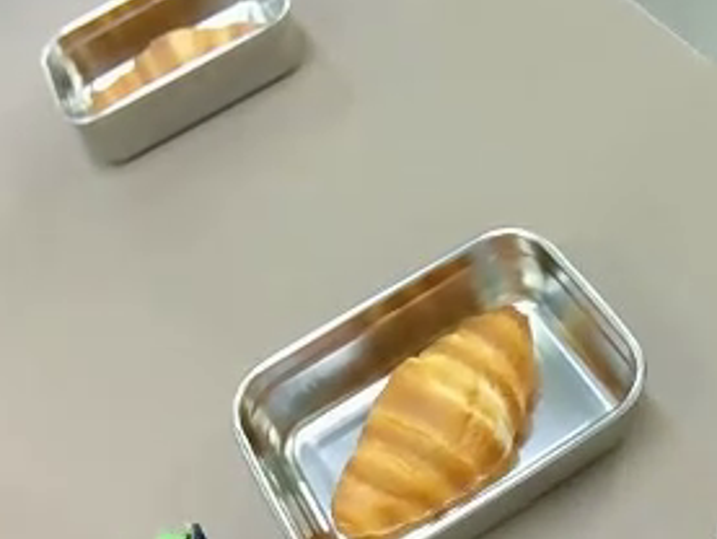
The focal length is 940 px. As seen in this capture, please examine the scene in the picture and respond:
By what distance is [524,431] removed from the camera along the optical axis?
43.5 cm

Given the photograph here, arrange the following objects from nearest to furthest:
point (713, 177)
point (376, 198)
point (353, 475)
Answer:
point (353, 475) → point (713, 177) → point (376, 198)

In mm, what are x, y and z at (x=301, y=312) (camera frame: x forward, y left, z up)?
(569, 35, -26)

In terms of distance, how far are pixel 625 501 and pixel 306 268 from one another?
252mm

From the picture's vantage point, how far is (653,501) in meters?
0.423

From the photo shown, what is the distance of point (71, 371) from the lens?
0.614 meters

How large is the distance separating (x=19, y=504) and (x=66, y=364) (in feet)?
0.341

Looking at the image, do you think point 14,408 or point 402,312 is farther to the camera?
point 14,408

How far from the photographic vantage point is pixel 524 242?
465 millimetres

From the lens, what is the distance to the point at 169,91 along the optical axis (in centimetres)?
64.3

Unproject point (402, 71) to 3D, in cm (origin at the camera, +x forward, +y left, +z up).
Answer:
(66.4, -3.1, 14.2)

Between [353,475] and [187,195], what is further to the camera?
[187,195]

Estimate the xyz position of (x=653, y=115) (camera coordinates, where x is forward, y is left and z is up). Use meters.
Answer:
(0.561, -0.183, 0.096)

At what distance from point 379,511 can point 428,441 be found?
0.127 ft

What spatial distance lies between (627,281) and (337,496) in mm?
199

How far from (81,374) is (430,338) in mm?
255

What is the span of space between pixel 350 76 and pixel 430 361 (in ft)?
1.013

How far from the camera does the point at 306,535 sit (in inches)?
16.66

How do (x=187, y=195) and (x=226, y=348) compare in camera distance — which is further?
(x=187, y=195)

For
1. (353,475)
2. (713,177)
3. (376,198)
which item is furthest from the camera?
(376,198)

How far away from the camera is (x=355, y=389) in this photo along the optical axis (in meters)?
0.490

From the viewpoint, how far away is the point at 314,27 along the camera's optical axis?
0.734 metres

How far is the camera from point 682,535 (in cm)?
40.8
